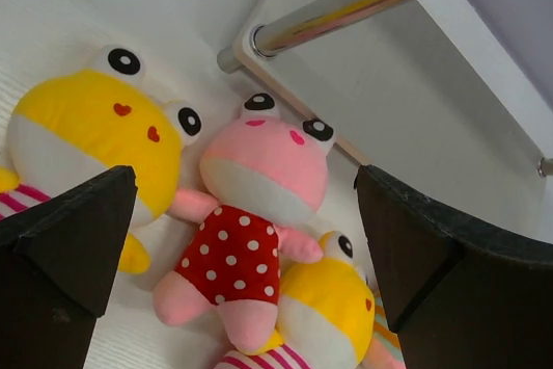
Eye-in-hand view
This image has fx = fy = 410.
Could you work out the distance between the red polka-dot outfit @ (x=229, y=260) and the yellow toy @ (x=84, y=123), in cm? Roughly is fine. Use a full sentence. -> In the real scene, the red polka-dot outfit @ (x=229, y=260) and the yellow toy @ (x=84, y=123) are separated by 15 cm, point to point.
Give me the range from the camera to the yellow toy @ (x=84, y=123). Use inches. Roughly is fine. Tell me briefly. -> The yellow toy @ (x=84, y=123) is at a depth of 10 in.
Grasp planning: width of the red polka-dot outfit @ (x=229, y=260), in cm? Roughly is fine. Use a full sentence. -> The width across the red polka-dot outfit @ (x=229, y=260) works out to 7 cm.
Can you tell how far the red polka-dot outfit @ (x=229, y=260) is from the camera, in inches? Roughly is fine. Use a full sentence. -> The distance between the lens and the red polka-dot outfit @ (x=229, y=260) is 12 in.
